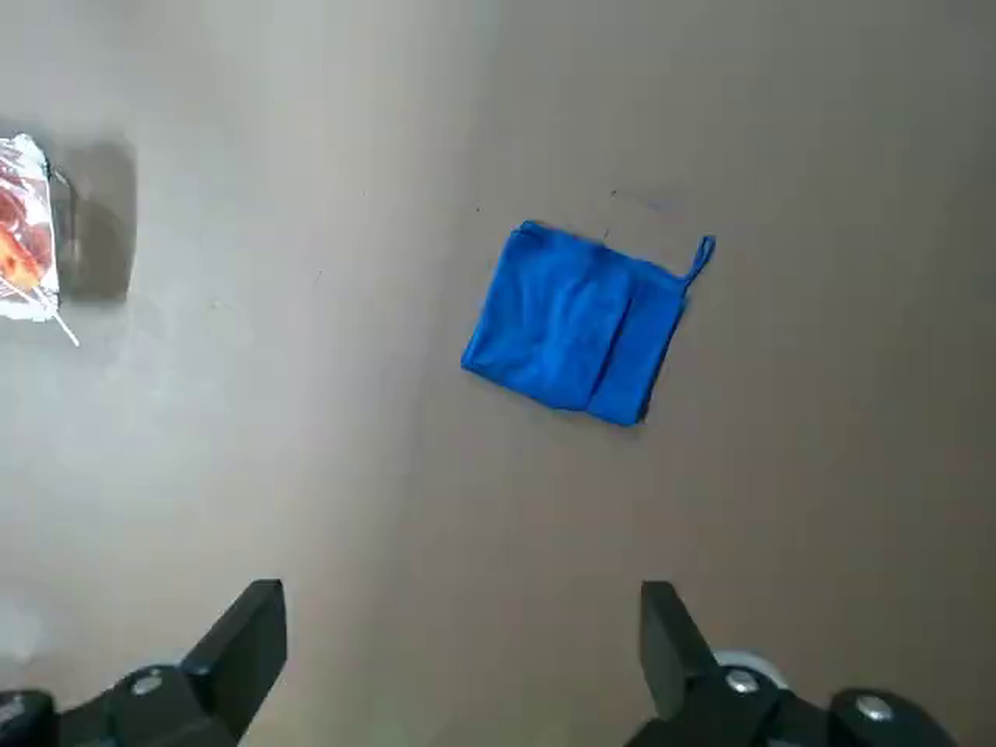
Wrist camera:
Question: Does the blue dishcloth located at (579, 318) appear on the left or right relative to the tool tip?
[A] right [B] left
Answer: A

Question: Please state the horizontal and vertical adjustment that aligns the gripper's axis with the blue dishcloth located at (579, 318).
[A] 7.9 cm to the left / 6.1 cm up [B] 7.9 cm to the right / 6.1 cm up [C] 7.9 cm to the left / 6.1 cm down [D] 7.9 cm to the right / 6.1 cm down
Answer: B

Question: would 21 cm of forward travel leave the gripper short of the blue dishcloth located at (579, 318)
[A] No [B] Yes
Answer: B

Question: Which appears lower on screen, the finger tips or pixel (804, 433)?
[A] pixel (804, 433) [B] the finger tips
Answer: B

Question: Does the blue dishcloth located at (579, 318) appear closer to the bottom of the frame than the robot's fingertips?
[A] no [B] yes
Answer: A

